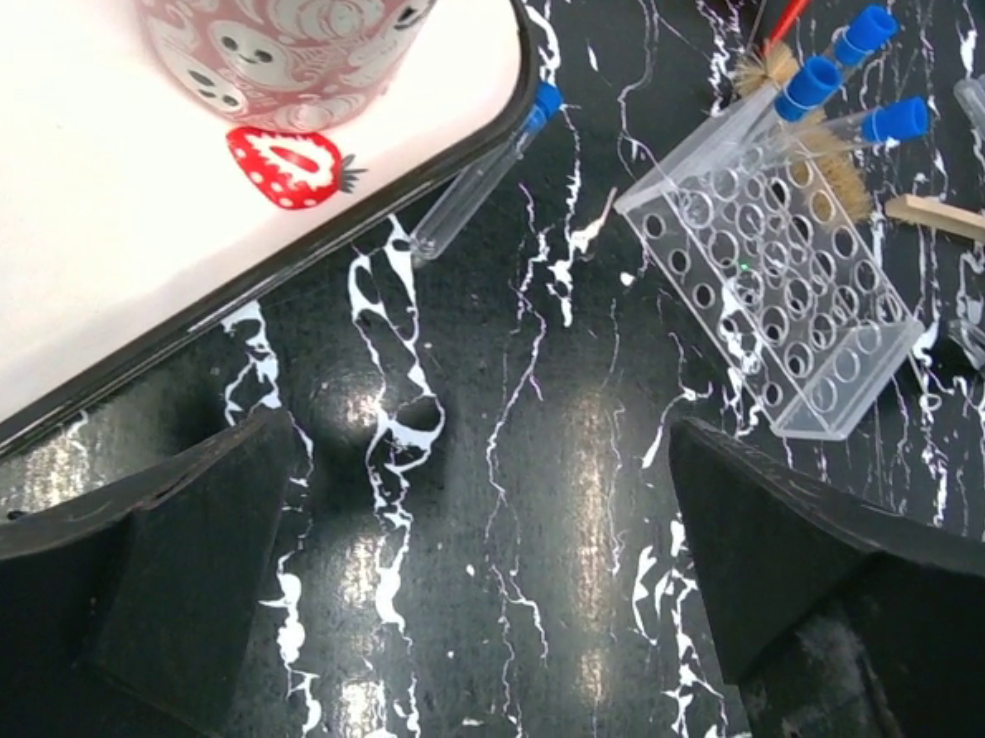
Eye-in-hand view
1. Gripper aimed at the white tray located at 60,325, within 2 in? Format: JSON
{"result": false}
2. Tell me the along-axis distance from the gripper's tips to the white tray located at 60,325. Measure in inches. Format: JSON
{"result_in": 1.6}
